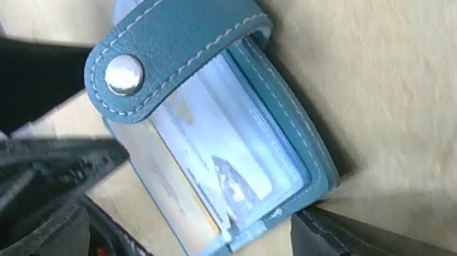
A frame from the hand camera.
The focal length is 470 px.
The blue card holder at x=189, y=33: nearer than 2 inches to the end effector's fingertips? No
